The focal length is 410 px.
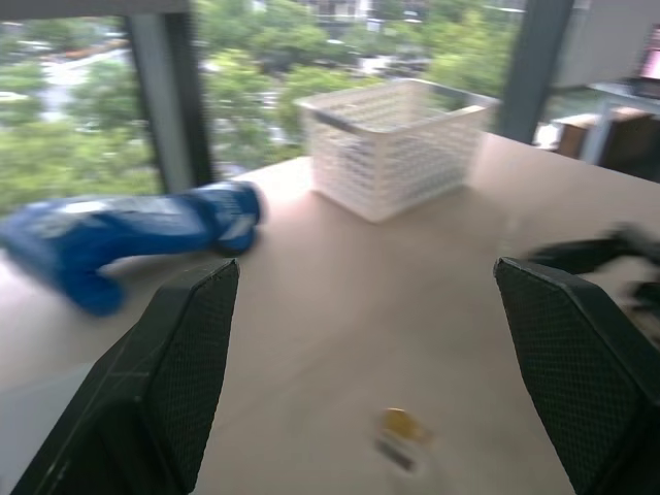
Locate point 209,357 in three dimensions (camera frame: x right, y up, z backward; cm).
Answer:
(-2.4, -2.1, -7.8)

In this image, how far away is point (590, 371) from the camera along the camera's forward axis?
0.07 m

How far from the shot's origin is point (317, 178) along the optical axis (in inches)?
24.50

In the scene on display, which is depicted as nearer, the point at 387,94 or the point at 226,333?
the point at 226,333

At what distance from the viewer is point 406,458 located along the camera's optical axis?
0.28m

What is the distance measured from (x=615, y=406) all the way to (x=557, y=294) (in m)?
0.02

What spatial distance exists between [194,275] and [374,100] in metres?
0.58

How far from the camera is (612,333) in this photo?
0.211 feet

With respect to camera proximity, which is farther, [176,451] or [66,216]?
[66,216]

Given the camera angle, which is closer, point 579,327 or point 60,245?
point 579,327

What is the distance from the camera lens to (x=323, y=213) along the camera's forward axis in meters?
0.56

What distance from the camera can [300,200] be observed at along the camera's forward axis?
1.957 feet

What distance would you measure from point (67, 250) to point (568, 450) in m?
0.42

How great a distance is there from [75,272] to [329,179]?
1.142 ft

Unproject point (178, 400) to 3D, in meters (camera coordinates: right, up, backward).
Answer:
(-0.024, -0.025, -0.064)

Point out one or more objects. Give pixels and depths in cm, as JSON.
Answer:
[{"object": "coin", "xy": [399, 423], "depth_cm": 30.6}]

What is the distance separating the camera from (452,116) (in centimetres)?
52.5

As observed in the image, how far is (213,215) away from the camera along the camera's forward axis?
44.0 centimetres
